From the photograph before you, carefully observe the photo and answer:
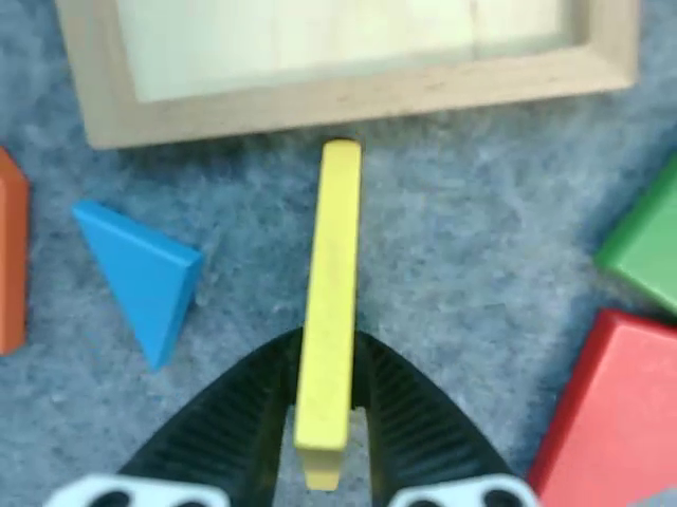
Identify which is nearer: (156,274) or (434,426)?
(434,426)

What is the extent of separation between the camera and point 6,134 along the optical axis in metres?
0.12

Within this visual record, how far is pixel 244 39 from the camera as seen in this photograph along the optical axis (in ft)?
0.36

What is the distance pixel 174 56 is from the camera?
11.3 cm

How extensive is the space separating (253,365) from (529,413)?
2.90 inches

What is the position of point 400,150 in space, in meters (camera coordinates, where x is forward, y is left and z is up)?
(0.113, -0.012, 0.025)

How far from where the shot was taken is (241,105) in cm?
10.8

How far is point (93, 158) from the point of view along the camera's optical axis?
123 millimetres

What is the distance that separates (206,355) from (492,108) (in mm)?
98

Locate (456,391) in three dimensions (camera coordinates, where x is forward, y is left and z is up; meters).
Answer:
(0.127, -0.028, -0.036)

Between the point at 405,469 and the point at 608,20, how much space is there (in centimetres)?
9.7

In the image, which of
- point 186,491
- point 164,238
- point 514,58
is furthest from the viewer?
point 164,238

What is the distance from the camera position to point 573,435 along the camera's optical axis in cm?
11.5

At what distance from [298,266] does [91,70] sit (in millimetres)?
66

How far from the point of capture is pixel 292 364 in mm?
110

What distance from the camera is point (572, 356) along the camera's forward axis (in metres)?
0.12

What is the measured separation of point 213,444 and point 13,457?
0.351 feet

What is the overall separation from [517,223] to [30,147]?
4.90 inches

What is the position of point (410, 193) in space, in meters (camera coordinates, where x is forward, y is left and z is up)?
(0.115, -0.015, 0.015)

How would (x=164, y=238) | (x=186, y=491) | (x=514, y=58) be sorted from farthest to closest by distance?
(x=164, y=238), (x=514, y=58), (x=186, y=491)

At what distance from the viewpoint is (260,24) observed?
0.358 feet

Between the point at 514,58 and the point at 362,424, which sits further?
the point at 362,424

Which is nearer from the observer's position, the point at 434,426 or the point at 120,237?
the point at 434,426
